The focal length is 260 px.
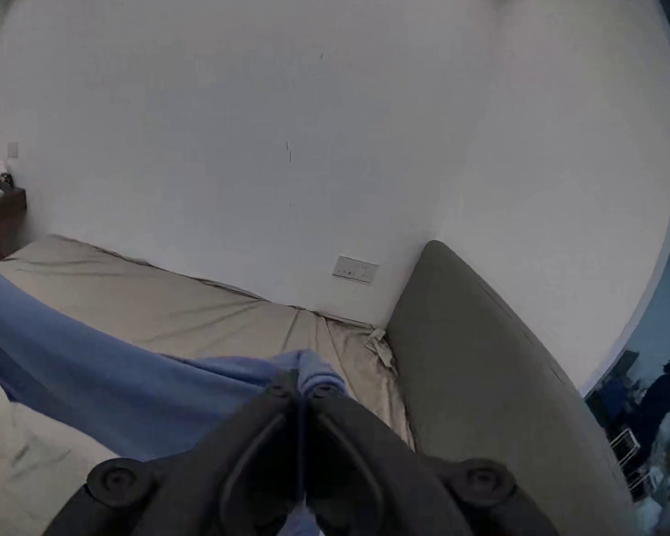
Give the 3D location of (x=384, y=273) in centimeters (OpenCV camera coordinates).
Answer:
(22.3, 2.3, 115.8)

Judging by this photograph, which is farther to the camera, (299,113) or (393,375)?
(393,375)

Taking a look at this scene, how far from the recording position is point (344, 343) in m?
1.073

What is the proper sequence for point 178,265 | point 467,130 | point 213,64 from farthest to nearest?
point 178,265, point 467,130, point 213,64

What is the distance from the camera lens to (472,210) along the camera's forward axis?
0.890 metres

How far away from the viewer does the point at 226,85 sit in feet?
2.477

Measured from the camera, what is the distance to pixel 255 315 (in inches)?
41.09

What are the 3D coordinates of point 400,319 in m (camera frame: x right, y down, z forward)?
(0.291, 0.224, 1.123)

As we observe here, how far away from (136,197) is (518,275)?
145.2cm

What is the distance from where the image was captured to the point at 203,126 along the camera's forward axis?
2.677 feet

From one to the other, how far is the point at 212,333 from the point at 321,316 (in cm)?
50.6

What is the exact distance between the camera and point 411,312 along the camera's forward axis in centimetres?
105.3

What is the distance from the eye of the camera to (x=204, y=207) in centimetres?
95.8

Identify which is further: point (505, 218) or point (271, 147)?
point (271, 147)

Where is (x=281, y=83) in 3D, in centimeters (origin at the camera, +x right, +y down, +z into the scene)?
(-17.4, -66.7, 77.7)

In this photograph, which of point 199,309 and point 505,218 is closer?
point 505,218

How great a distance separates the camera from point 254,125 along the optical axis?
838mm

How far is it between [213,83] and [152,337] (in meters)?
0.959

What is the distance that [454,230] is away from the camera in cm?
98.3

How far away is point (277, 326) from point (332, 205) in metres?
0.536

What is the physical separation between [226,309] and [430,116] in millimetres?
1129

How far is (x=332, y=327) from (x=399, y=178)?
27.18 inches

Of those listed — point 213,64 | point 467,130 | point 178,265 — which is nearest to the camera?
point 213,64
